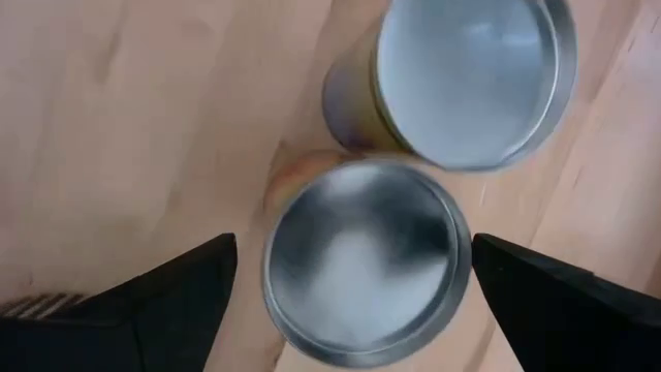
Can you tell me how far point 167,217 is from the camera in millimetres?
187

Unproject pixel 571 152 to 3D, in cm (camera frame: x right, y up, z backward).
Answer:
(16.8, 2.5, -22.8)

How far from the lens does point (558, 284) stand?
7.2 centimetres

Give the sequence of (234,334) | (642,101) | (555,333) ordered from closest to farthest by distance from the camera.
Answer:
(555,333), (234,334), (642,101)

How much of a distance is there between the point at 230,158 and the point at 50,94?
9.3 centimetres

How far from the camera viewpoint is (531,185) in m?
0.226

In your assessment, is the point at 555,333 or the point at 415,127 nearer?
the point at 555,333

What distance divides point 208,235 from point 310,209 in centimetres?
11.4

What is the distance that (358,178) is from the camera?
0.102 m

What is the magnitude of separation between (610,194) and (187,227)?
0.953ft

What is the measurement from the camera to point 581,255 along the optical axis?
0.245 metres

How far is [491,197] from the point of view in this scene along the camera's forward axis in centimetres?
22.2

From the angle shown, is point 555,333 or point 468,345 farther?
point 468,345

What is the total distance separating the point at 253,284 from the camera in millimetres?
202

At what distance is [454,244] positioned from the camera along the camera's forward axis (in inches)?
4.36

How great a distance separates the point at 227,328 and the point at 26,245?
0.117 metres

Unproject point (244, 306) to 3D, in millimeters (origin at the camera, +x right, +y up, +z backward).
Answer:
(-51, -72, -203)
